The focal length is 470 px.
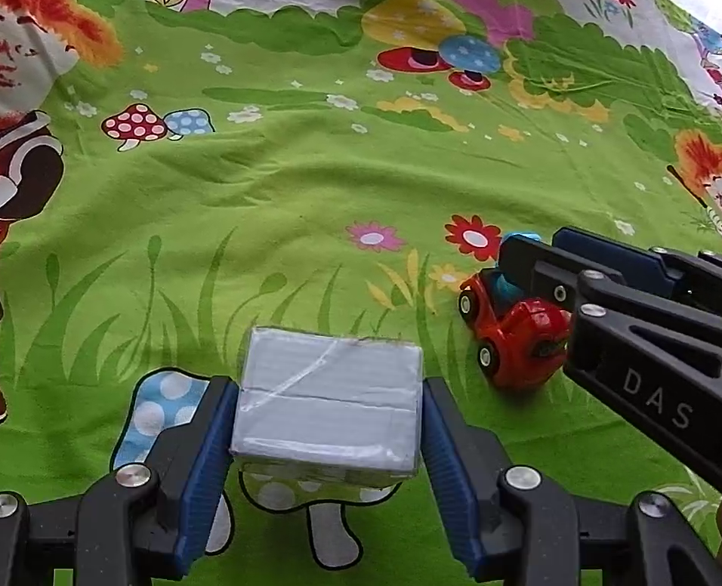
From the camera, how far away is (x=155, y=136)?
224 millimetres

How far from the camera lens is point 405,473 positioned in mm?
103

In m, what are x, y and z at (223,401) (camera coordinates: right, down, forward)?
(-0.032, 0.026, 0.104)

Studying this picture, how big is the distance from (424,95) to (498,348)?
0.671ft

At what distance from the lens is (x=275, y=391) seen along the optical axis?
10.7 cm

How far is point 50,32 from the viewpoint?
7.11 inches

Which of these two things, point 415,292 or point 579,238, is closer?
point 579,238

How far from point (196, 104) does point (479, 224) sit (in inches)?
6.94

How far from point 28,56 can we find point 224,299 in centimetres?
16.9

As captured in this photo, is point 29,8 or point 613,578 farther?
point 29,8

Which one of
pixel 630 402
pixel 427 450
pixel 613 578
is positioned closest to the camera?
pixel 613 578

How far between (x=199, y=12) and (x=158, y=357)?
0.807ft

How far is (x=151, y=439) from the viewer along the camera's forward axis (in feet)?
0.452

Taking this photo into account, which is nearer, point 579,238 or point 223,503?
point 223,503

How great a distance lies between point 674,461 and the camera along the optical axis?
7.32 inches

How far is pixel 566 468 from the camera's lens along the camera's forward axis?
17.5cm

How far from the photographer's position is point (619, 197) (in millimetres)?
297

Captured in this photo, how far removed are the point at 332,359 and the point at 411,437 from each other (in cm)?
2.7

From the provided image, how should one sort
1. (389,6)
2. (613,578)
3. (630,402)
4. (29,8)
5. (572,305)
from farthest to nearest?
(389,6), (29,8), (572,305), (630,402), (613,578)

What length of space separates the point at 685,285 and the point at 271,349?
144 mm

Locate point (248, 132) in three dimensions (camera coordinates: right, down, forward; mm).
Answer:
(-60, -87, 237)

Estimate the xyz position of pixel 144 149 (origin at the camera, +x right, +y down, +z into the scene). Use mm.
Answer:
(-108, -71, 208)

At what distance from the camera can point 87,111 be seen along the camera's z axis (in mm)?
210
